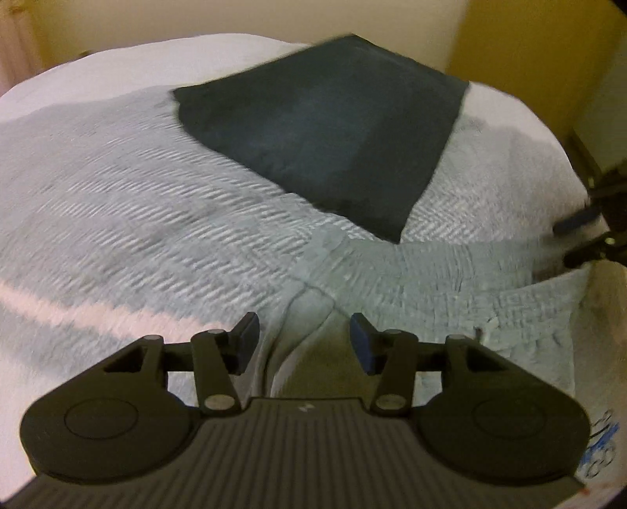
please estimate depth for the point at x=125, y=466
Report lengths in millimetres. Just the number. 40
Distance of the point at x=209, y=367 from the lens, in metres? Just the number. 0.078
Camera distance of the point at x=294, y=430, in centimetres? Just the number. 5.6
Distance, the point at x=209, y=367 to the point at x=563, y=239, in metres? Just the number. 0.351
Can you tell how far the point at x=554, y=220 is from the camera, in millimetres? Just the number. 247
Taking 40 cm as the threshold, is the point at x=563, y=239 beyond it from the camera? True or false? False
